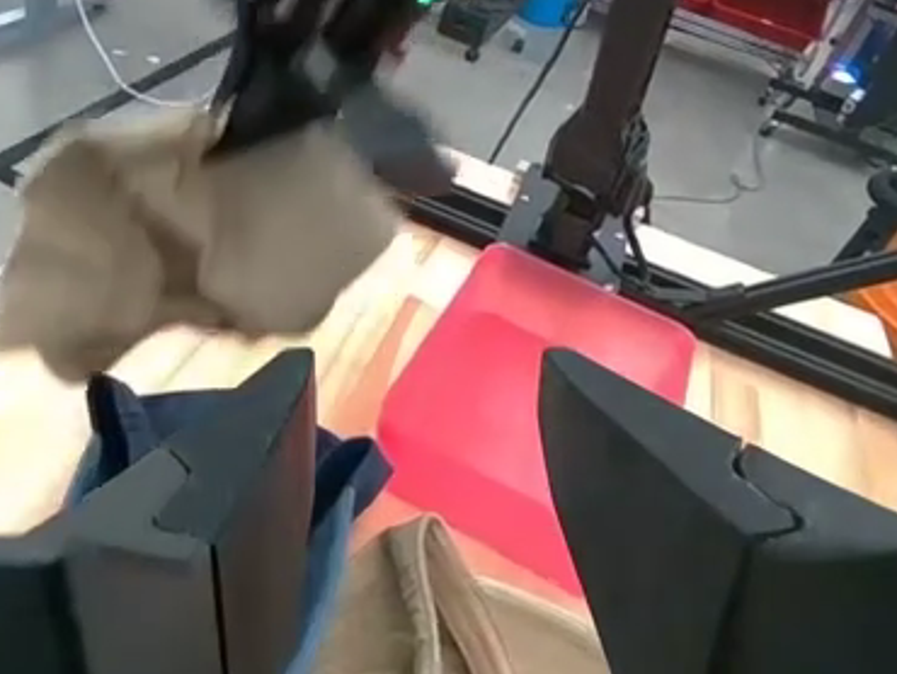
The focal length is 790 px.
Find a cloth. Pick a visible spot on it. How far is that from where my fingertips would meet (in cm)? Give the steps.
Where the fingertips would meet: at (433, 389), depth ≈ 11.0 cm
Cloth: at (221, 243), depth ≈ 38.7 cm
Forward = object depth − fingertip depth = 38.7 − 11.0 = 27.7 cm
Right of the fingertips ≈ -7.8 cm
Down from the fingertips ≈ -2.3 cm
Straight-line distance = √(forward² + right² + down²) = √(27.7² + (-7.8)² + (-2.3)²) = 28.9 cm
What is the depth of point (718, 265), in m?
0.886
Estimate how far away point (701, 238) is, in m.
2.747
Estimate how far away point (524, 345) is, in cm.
68.8
